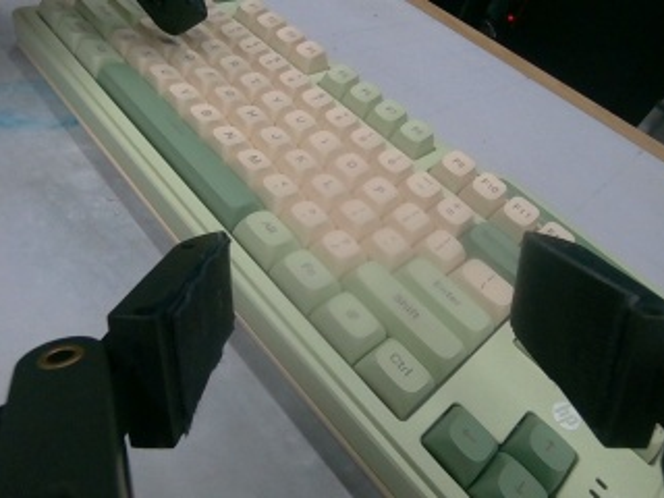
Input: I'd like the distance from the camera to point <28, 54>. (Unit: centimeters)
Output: 25.0 cm.
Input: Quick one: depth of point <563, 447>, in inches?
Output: 5.6 in.
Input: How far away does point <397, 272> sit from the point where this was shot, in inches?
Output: 7.0 in.
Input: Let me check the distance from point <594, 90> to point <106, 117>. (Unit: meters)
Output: 1.718 m.
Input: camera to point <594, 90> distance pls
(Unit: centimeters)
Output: 152.0 cm.
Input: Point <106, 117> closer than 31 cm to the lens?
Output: Yes.
